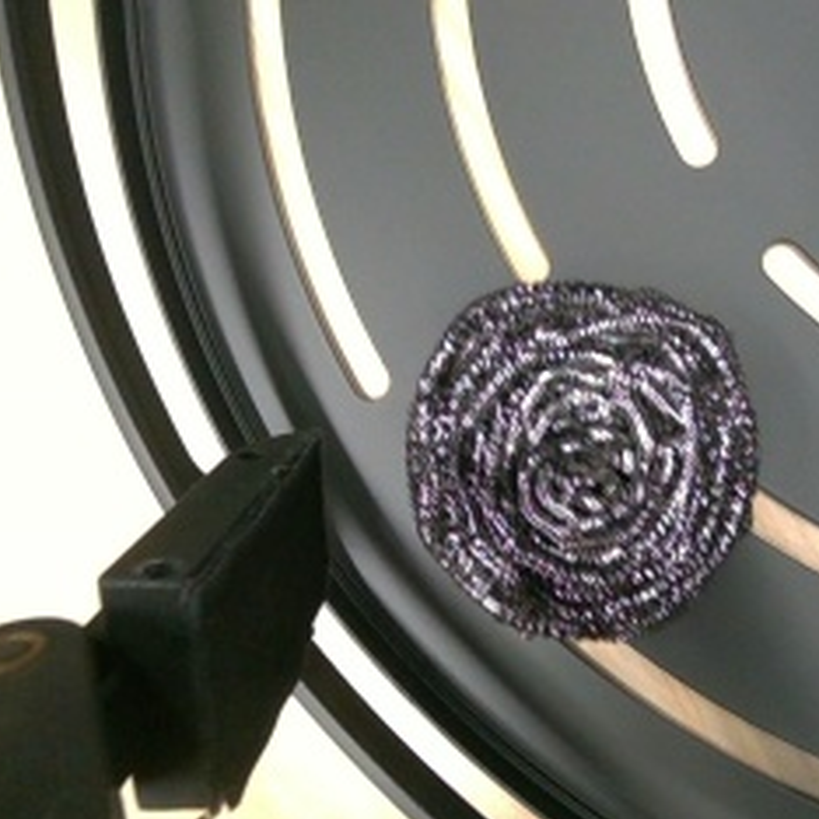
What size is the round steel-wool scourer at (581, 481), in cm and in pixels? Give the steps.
Actual span ≈ 5.6 cm
Edge pixels: (581, 285), (581, 635)
Span in the image = 635 − 285 = 350 px
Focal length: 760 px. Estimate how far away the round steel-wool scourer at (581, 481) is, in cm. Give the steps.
Distance = focal length × actual span ÷ span in the image = 760 × 5.6 ÷ 350 = 12.2 cm
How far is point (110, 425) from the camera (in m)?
0.17
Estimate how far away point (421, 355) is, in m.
0.16
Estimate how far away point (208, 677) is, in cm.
6.7
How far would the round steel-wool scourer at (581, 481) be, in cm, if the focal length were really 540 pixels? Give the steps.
Distance = focal length × actual span ÷ span in the image = 540 × 5.6 ÷ 350 = 8.6 cm
